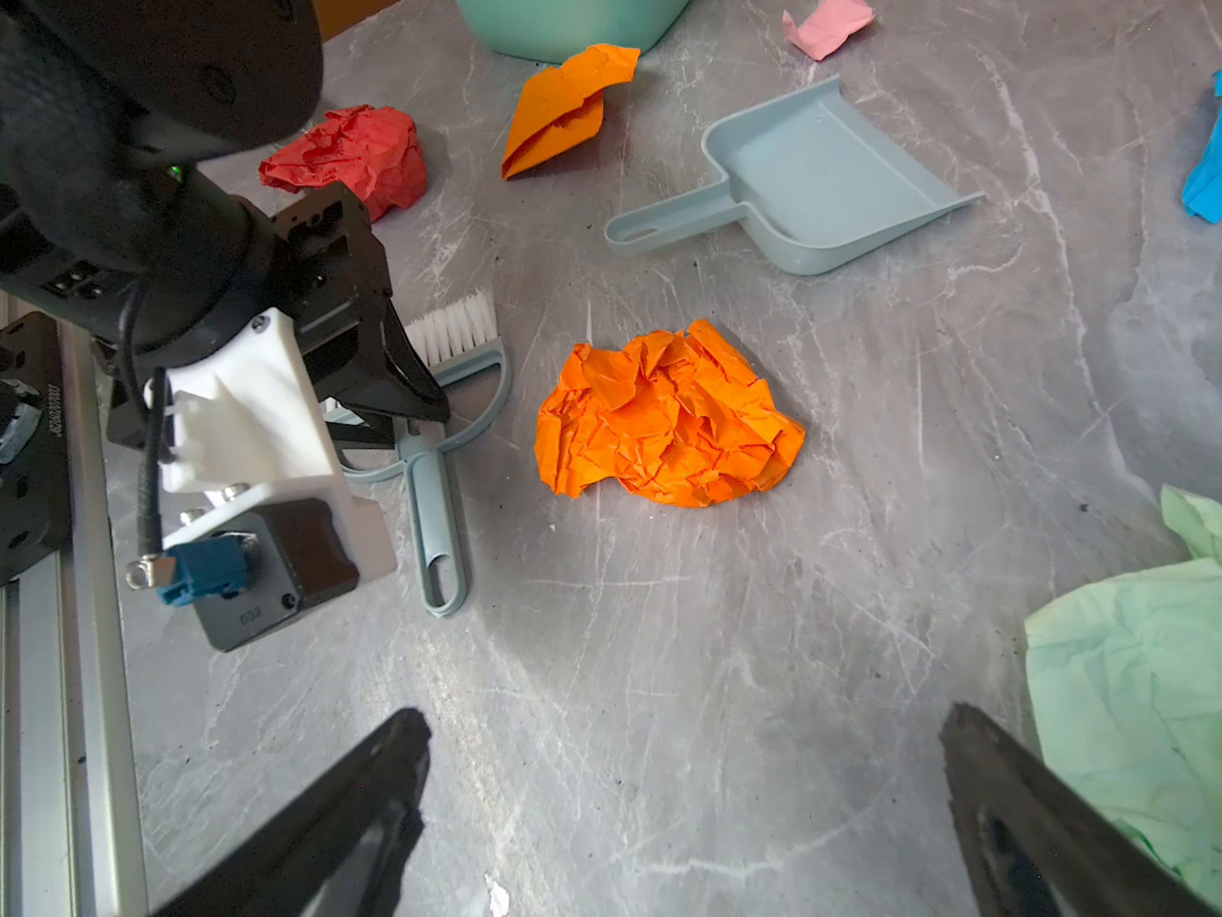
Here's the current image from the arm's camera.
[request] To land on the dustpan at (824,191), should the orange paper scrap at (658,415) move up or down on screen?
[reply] Up.
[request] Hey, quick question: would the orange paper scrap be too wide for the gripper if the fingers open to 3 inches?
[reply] Yep.
